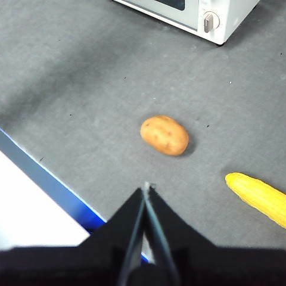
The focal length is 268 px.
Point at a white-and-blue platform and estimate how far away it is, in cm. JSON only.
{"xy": [4, 196], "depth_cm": 48.9}
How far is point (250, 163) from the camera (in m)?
0.473
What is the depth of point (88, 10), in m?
0.713
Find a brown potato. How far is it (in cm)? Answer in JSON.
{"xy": [165, 136], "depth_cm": 45.9}
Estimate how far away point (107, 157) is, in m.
0.508
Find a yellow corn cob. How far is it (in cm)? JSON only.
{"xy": [267, 201], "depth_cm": 40.1}
